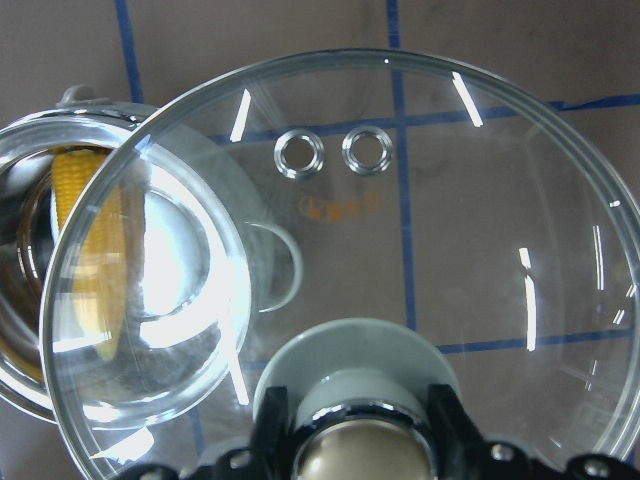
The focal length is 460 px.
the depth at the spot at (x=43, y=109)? Somewhere near 0.435 m.
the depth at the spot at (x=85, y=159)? Somewhere near 0.347 m.
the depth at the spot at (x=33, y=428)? Somewhere near 0.513 m.
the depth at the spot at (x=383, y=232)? Somewhere near 0.419 m.
